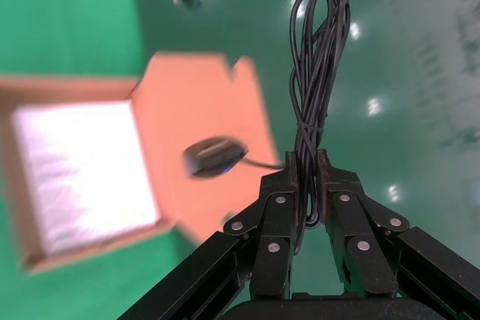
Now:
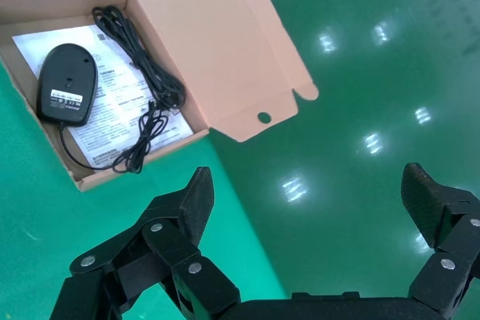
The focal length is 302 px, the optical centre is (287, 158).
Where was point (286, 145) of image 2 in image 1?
hidden
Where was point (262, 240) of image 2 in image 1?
out of view
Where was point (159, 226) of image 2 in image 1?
on the gripper
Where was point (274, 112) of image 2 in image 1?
hidden
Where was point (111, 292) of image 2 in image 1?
on the gripper
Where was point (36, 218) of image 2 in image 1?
out of view
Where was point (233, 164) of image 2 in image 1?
hidden
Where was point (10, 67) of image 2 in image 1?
[13, 144]
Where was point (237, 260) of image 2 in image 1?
out of view
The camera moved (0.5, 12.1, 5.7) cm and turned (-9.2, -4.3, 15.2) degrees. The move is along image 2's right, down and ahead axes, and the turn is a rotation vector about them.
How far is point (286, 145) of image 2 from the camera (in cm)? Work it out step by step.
Match in image 1: hidden, so can't triangulate
Depth ~ 56.4 cm
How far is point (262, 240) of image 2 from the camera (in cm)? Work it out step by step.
Match in image 1: out of view, so can't triangulate
Depth ~ 48.4 cm
